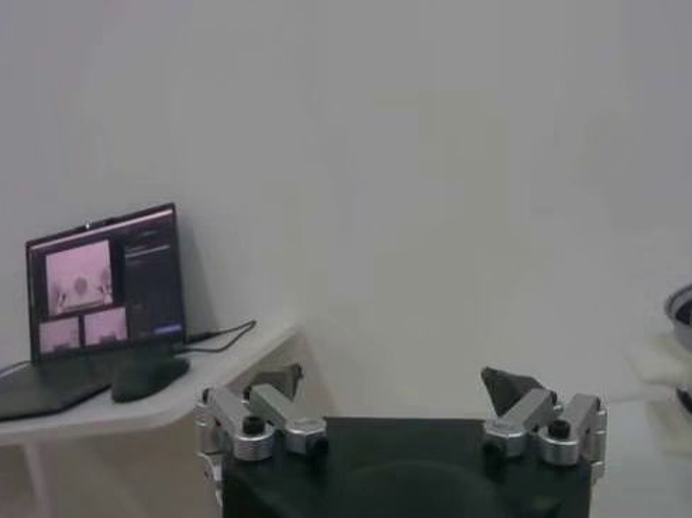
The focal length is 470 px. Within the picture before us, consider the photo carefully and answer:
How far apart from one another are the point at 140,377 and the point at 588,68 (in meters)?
0.737

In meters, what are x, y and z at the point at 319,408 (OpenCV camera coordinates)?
(-0.045, 0.262, 0.811)

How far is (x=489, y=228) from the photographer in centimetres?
70.9

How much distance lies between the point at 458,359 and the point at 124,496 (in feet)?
2.402

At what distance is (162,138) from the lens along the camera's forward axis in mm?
884

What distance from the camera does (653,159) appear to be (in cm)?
63.3

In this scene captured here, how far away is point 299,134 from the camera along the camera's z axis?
798 millimetres

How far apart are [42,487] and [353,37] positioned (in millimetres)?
1107

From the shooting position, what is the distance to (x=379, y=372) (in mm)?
776

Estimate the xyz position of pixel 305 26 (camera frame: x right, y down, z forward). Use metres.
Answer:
(-0.067, -0.388, 0.784)

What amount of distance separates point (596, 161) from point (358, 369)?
0.494m

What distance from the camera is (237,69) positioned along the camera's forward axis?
0.828 meters

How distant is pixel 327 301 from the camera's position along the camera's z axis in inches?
31.45

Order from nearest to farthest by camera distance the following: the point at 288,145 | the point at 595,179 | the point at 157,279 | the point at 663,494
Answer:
1. the point at 663,494
2. the point at 595,179
3. the point at 288,145
4. the point at 157,279

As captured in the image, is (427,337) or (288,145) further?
(288,145)

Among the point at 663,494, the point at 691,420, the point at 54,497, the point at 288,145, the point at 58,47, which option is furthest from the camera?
the point at 54,497

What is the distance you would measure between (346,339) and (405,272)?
6.10 inches

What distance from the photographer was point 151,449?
920 millimetres

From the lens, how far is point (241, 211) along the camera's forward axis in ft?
2.761

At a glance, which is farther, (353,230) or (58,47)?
(58,47)

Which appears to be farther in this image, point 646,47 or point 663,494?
point 646,47

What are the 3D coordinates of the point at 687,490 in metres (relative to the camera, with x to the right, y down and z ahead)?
(0.355, 0.241, 0.455)

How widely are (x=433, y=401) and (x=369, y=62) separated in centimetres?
56.0
